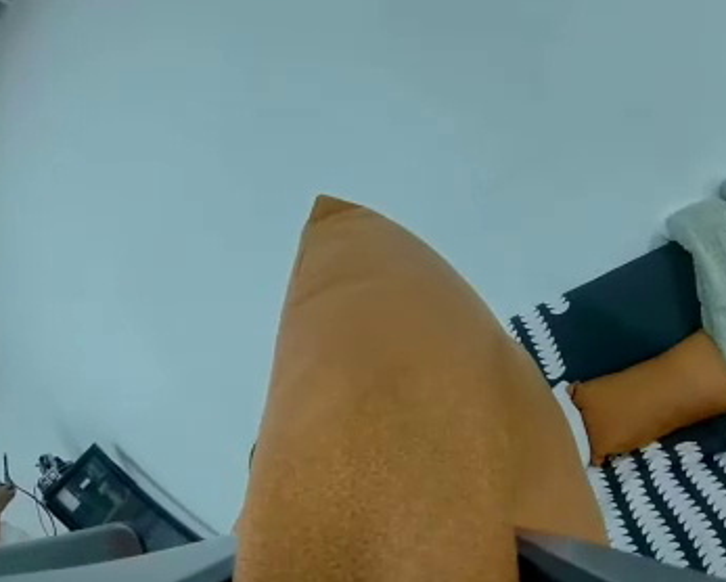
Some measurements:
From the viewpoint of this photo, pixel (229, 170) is 74.6 cm away.
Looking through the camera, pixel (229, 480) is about 112.1 cm away.
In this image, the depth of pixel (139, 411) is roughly 110.1 cm.
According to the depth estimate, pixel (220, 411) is 99.2 cm from the camera.
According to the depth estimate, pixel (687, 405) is 41.3 cm from the camera.
